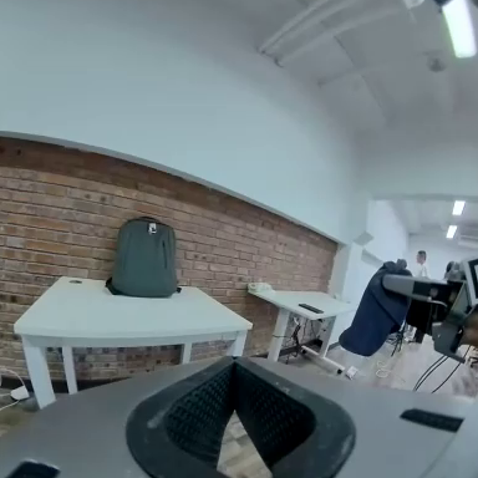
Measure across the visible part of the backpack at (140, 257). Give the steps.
True size ≈ 27.1 cm
Edge pixels: (116, 257), (174, 257)
Apparent size = 174 - 116 = 58 px
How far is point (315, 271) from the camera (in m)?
2.00
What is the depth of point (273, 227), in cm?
153.4
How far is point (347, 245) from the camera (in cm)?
211.0
